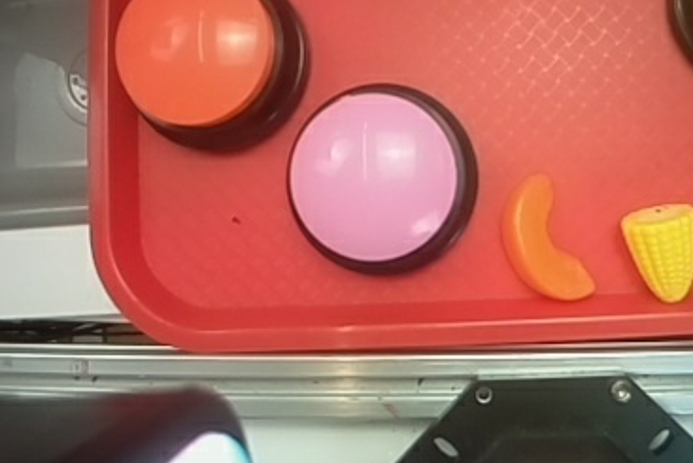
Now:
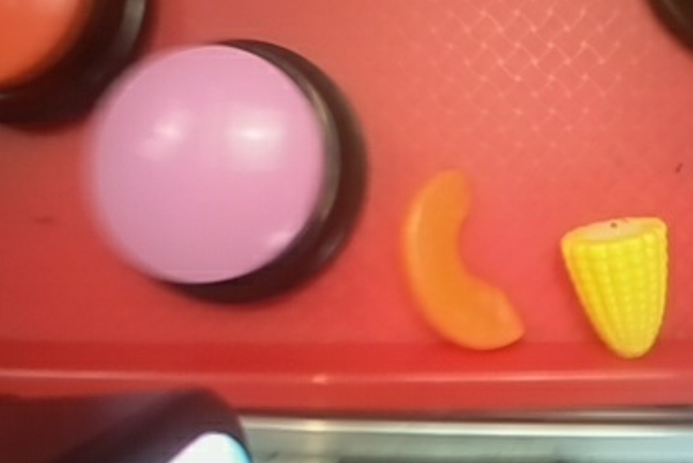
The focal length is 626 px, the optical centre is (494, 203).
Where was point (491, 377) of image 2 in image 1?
[575, 320]
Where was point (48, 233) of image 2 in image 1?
[239, 230]
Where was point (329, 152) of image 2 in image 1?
[456, 166]
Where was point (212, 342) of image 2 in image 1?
[369, 304]
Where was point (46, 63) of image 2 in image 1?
[243, 106]
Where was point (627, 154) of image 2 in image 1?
[665, 158]
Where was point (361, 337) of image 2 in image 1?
[478, 296]
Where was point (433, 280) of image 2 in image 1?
[530, 254]
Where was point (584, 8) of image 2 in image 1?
[630, 50]
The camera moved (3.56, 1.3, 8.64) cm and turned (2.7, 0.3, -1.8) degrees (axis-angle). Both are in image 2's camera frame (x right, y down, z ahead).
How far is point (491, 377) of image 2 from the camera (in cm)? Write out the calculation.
Match in image 1: (575, 320)
Lens distortion: small
With the camera's turn undone = (575, 320) rotated by (-2.7, -0.3, 1.8) degrees = (568, 353)
Shift in x = 568 - 491 = 77 px
Pixels from centre = 568 - 494 = 74 px
Depth = (focal length × move right - pixels from centre × move ahead) / shift = (626 × 3.56 - 74 × 8.64) / 77 = (2228.56 - 639.36) / 77 = 1589.2 / 77 = 20.6 cm
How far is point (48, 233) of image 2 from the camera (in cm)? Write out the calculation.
Match in image 1: (239, 230)
Lens distortion: too large to triangulate
Estimated depth ≈ 22.3 cm
